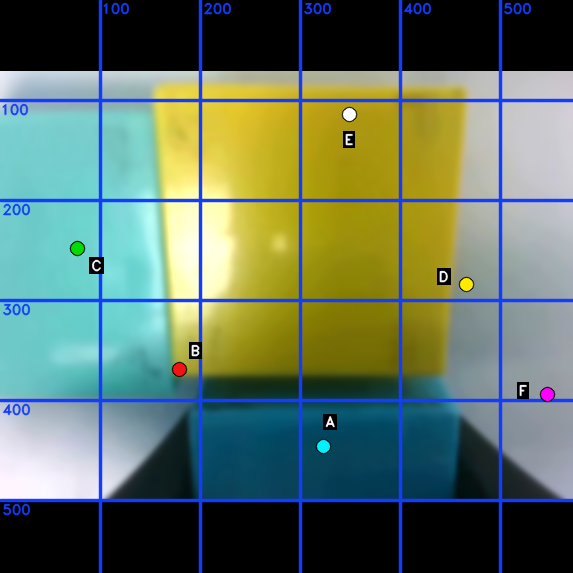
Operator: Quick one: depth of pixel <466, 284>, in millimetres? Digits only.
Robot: 121
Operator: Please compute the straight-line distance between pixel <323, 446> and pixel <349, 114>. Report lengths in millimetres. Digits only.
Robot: 50
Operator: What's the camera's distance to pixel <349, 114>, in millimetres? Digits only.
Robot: 77
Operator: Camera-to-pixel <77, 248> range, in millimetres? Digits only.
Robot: 83
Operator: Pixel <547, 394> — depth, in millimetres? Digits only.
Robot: 126
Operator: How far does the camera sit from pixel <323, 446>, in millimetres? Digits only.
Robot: 89
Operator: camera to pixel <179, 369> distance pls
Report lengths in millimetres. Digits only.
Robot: 85
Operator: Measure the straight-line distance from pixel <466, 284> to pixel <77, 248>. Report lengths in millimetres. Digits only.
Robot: 78
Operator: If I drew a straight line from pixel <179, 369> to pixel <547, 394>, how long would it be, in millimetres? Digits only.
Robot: 85
